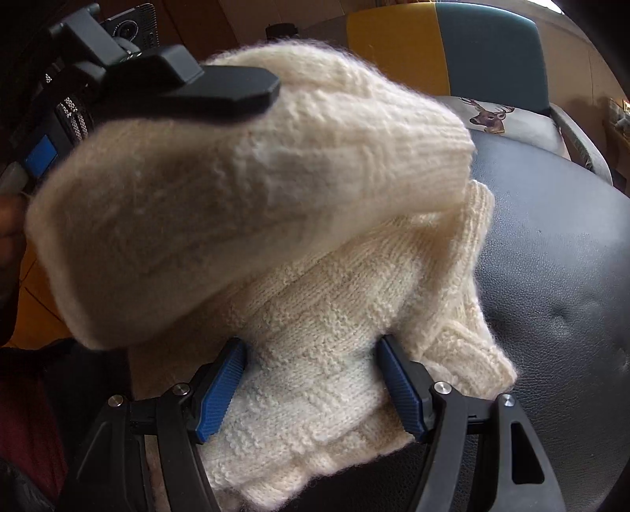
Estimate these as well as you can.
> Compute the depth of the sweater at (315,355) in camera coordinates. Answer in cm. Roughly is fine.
12
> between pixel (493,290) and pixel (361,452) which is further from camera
pixel (493,290)
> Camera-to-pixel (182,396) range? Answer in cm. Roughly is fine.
8
